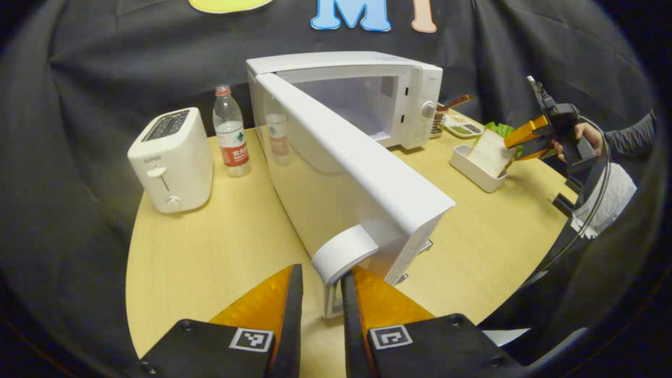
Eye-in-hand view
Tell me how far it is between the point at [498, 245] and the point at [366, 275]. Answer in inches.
~15.7 inches.
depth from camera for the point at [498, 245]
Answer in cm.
~36.9 centimeters.
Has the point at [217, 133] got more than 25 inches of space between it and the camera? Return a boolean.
False
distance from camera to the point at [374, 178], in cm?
~12.4 centimeters.
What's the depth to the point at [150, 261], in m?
~0.296 meters.
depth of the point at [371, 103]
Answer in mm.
~618 millimeters.
